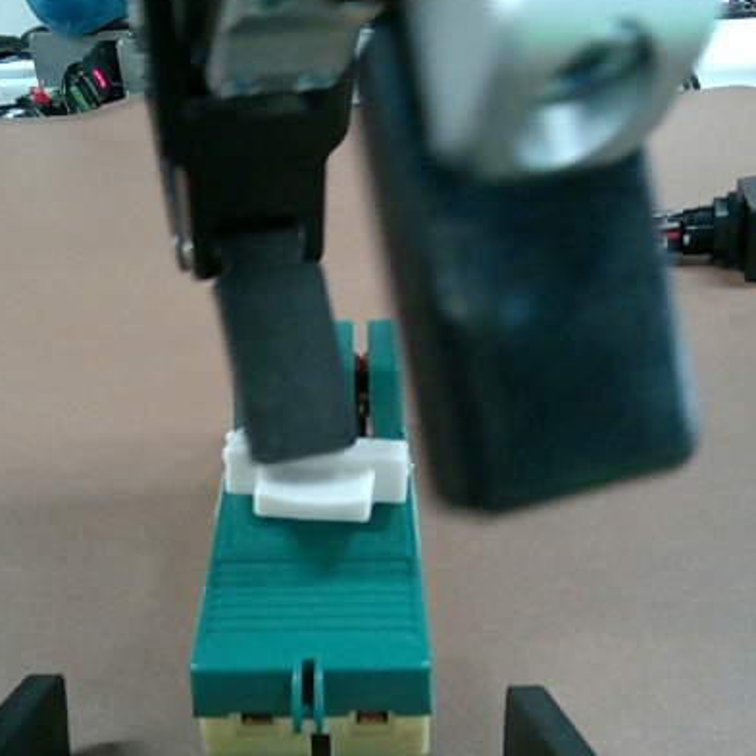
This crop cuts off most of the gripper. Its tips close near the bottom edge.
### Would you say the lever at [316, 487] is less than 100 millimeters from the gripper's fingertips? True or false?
true

